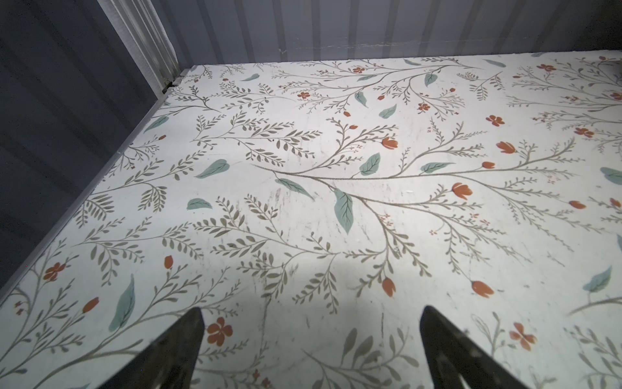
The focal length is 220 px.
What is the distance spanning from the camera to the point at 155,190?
202 mm

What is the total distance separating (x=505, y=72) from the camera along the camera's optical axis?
281 mm

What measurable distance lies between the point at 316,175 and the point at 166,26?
14.45 inches

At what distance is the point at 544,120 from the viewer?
0.732ft

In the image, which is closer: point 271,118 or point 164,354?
point 164,354

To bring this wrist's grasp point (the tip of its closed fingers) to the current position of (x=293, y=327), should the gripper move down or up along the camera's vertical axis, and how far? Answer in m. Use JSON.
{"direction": "down", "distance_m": 0.024}

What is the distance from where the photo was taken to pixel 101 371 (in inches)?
4.90

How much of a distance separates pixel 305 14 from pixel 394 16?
131mm

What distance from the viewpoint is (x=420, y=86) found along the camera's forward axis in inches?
10.78

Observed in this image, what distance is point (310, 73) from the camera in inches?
12.29

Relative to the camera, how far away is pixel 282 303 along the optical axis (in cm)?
13.9

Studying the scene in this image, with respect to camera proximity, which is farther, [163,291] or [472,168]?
[472,168]

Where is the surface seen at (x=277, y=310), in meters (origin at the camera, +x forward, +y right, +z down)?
(0.137, -0.021, 0.068)

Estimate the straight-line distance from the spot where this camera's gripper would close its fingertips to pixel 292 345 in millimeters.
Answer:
45

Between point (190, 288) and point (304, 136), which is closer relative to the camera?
point (190, 288)

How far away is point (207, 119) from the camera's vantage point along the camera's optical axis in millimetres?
262

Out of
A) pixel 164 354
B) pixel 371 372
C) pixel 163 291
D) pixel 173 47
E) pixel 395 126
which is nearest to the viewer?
pixel 164 354

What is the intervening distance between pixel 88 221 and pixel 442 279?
0.280 meters

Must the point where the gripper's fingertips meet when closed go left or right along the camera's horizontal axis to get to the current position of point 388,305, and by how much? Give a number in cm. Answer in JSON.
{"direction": "right", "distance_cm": 4.9}

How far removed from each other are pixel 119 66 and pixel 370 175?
39.3cm

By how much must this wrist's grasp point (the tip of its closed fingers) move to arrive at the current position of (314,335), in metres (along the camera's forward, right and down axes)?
(0.034, 0.003, 0.026)

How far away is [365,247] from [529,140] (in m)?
0.195

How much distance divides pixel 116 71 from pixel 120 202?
0.784 ft

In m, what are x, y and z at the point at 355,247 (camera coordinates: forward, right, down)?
(0.158, 0.032, 0.036)

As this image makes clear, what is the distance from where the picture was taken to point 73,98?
0.263m

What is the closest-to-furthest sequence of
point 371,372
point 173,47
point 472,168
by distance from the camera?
1. point 371,372
2. point 472,168
3. point 173,47

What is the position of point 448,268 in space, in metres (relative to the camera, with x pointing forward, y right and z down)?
(0.145, 0.091, 0.046)
